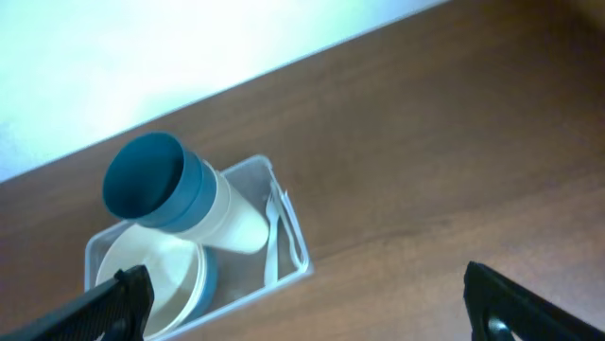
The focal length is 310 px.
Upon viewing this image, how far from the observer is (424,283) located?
426 millimetres

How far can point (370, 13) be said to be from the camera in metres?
0.611

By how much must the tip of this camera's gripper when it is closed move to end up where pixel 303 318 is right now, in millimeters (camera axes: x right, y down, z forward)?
(6, 182, 350)

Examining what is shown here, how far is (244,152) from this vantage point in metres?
0.590

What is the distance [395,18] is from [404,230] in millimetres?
445

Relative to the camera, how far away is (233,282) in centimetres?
49.1

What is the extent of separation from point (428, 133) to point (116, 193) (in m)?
0.461

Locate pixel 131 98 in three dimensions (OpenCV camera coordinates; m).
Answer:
(-0.344, -0.146, 0.624)

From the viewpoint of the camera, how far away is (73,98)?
58.7 cm

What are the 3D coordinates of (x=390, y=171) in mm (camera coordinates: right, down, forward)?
(150, 4, 504)

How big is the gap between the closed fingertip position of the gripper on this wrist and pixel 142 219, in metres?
0.231

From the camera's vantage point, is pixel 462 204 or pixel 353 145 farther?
pixel 353 145

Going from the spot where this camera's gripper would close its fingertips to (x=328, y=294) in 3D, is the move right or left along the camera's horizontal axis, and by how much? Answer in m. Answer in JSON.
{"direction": "right", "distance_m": 0.042}

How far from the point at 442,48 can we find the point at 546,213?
338mm

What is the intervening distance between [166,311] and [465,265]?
1.453ft

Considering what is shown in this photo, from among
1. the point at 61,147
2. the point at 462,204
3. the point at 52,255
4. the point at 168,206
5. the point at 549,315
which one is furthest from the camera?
the point at 61,147

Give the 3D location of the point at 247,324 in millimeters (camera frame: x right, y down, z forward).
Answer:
(-79, 233, 460)

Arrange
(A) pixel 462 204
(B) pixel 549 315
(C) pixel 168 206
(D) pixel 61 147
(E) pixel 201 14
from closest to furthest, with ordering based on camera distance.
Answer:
(B) pixel 549 315
(C) pixel 168 206
(A) pixel 462 204
(E) pixel 201 14
(D) pixel 61 147

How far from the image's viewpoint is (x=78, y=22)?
0.471m

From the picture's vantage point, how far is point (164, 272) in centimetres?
49.5

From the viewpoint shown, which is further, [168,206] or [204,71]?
[204,71]

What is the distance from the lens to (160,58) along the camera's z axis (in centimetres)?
56.6

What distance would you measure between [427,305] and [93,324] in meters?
0.436

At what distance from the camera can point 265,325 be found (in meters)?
0.453

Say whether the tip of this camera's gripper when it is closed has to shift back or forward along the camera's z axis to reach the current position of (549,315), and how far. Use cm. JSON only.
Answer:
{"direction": "back", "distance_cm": 3.1}

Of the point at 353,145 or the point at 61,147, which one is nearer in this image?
the point at 353,145

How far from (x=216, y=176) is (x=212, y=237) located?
7.9 centimetres
